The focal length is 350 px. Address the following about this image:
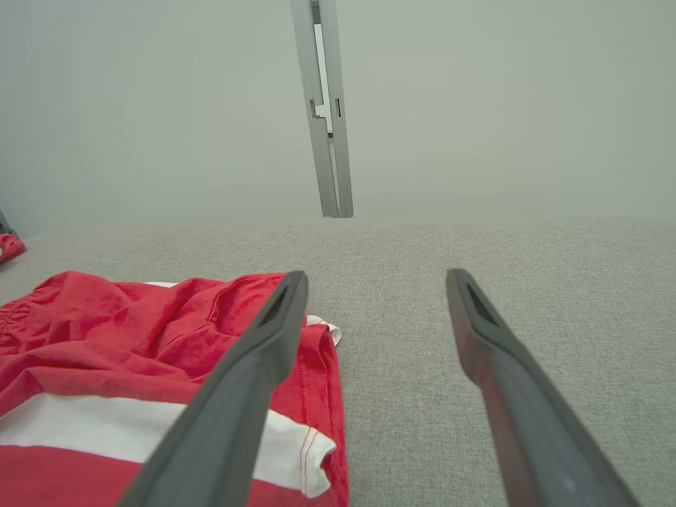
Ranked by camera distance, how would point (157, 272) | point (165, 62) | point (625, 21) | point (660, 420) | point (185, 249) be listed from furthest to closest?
point (165, 62)
point (625, 21)
point (185, 249)
point (157, 272)
point (660, 420)

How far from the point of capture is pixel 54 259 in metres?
0.49

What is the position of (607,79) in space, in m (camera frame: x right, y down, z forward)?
(0.496, -0.323, 0.595)

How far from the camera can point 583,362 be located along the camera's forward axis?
0.772 feet

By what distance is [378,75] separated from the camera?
0.68 meters

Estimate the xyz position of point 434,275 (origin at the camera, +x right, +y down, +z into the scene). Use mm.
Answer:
(96, 22, 343)

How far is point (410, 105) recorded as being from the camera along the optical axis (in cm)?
69.1

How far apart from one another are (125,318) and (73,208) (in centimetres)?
90.8

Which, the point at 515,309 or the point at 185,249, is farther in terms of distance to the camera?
the point at 185,249

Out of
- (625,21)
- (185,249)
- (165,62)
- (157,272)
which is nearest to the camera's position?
(157,272)

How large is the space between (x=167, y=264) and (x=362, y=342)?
271mm

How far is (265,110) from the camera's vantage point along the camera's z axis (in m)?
0.76

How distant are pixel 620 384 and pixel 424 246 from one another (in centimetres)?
22.5

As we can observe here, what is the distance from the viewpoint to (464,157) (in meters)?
0.72

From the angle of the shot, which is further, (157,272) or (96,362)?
(157,272)

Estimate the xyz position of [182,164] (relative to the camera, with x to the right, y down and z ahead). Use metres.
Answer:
(-0.373, -0.214, 0.861)

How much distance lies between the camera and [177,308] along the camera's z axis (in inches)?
11.69

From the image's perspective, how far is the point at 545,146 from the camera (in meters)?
0.67

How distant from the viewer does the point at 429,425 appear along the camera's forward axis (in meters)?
0.21

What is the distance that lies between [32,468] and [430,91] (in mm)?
738

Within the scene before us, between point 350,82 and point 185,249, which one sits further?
point 350,82

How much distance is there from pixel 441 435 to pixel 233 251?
31.7 cm

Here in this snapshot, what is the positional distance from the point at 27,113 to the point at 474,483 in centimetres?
118.4
